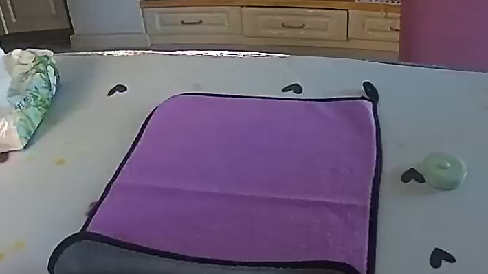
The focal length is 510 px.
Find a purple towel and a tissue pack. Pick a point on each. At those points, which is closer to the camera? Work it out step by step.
Purple towel: at (236, 200), depth: about 52.0 cm
Tissue pack: at (18, 82), depth: about 62.0 cm
Compare the depths: 52.0 < 62.0
Closer to the camera: purple towel
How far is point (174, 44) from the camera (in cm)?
236.4
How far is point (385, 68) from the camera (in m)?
0.717
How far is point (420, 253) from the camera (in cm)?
46.5
